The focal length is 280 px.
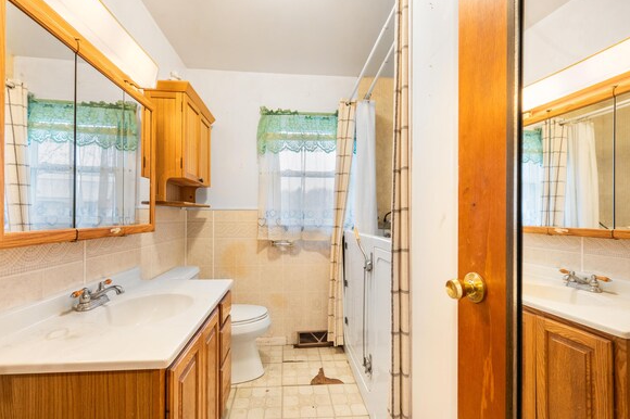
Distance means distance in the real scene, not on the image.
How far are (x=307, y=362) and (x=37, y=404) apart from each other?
187cm

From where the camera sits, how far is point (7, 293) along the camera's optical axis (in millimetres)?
896

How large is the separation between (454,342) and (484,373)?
0.13 m

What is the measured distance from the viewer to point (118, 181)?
1312 mm

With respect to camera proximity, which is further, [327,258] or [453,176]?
[327,258]

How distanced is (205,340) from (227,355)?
521 millimetres

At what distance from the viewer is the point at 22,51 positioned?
80 centimetres

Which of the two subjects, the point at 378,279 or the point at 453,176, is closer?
the point at 453,176

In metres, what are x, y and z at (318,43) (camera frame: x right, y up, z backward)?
(0.03, 1.28, -2.18)

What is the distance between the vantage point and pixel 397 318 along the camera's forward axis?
38.1 inches

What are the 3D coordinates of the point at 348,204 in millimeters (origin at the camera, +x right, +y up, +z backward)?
(283, 43, -2453)

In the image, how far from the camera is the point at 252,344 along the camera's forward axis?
212 cm

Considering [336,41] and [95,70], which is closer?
[95,70]

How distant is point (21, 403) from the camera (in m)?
0.71

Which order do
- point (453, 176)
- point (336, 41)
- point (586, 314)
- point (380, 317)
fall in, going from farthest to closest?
point (336, 41) > point (380, 317) > point (453, 176) > point (586, 314)

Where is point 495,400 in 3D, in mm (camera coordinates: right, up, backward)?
(362, -383, -580)

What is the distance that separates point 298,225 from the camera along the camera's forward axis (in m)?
2.51

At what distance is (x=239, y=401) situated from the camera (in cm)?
182

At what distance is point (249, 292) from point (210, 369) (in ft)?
4.42

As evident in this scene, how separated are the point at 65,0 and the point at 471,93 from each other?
1.59m

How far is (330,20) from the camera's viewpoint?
1922 millimetres

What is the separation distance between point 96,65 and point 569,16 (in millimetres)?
1459

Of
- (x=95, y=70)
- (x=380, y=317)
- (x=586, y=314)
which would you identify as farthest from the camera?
(x=380, y=317)
